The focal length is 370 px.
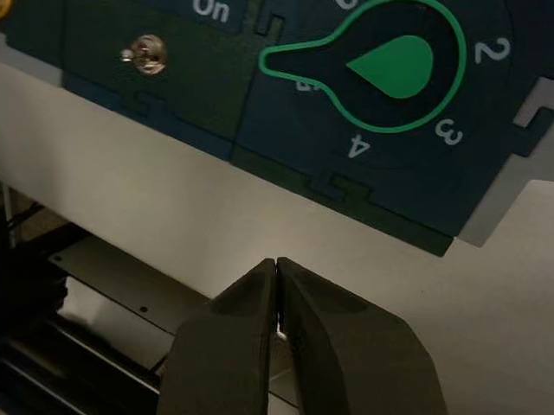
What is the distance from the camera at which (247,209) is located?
0.894 feet

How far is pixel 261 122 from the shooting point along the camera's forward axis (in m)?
0.156

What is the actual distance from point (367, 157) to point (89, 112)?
0.784 feet

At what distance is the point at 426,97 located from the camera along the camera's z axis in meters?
0.127

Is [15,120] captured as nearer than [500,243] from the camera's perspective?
No

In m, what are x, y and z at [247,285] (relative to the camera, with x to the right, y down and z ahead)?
(-0.009, 0.023, 0.108)

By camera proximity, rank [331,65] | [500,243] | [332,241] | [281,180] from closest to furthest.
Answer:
[331,65] < [281,180] < [500,243] < [332,241]

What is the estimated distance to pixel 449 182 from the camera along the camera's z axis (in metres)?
0.144

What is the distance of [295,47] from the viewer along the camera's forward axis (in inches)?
5.05

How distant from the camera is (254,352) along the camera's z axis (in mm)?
72

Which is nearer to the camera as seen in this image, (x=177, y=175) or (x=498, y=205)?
(x=498, y=205)

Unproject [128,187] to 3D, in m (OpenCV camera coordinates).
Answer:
(-0.124, -0.017, 0.299)

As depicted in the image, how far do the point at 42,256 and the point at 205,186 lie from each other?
0.324m

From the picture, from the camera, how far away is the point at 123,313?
1.526 feet

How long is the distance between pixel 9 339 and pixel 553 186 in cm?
45.4

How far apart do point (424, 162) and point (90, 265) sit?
18.80 inches

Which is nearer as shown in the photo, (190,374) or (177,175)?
(190,374)

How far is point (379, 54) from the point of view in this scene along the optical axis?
0.123 metres

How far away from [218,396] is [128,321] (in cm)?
45.2

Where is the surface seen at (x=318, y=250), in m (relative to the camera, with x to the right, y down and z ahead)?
(0.030, 0.031, 0.266)

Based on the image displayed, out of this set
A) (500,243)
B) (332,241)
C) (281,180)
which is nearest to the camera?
(281,180)

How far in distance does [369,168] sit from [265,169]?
44 mm

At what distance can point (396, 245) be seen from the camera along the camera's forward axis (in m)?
0.248
